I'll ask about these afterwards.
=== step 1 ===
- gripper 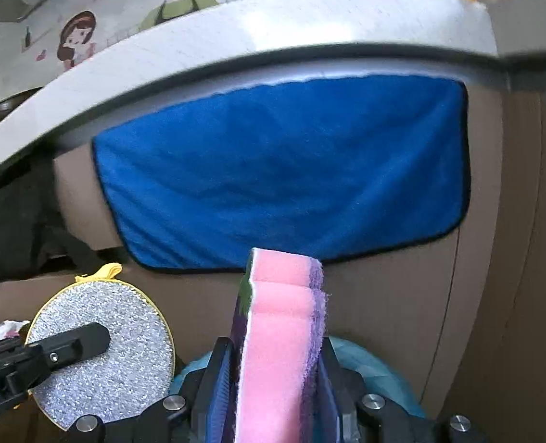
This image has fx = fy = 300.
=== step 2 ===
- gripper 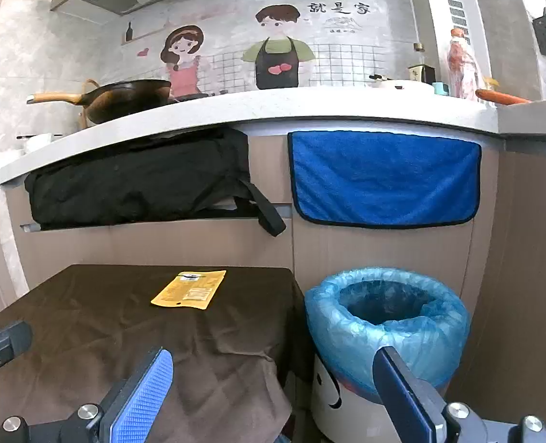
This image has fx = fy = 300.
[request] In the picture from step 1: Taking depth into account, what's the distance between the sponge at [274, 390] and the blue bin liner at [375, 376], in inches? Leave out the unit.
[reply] 7.2
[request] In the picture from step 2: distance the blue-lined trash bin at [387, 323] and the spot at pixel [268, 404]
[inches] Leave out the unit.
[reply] 7.2
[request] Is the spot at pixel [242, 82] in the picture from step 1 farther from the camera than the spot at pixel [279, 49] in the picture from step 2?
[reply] No.
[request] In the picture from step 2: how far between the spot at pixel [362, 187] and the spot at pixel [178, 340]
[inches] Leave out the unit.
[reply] 15.2
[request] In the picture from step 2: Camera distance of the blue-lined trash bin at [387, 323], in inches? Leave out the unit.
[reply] 13.6
